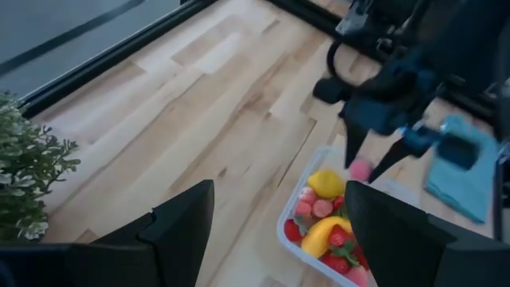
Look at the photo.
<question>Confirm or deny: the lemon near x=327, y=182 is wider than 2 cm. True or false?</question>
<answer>True</answer>
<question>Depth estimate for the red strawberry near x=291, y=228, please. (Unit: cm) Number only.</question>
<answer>36.0</answer>
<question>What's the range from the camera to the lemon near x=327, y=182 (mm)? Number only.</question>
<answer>390</answer>
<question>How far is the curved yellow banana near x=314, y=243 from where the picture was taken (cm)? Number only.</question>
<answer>34.3</answer>
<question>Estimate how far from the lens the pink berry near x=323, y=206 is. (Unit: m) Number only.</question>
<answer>0.377</answer>
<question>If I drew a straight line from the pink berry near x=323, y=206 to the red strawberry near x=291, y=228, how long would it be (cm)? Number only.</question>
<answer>5.9</answer>
